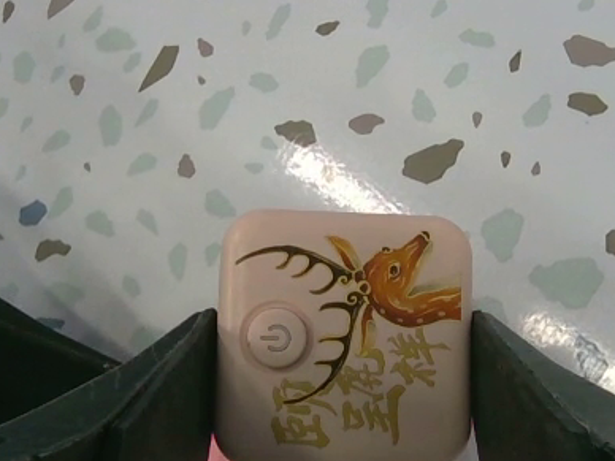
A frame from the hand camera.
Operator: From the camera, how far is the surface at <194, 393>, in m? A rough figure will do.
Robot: 0.12
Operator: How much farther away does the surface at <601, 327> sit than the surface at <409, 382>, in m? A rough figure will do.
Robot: 0.08
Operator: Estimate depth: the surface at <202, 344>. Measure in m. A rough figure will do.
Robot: 0.13
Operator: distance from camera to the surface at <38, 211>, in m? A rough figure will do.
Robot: 0.30
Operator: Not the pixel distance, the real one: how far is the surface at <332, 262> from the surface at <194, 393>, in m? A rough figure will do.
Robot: 0.04
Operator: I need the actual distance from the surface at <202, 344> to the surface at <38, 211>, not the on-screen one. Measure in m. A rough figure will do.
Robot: 0.20
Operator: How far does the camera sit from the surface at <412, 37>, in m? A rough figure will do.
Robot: 0.25
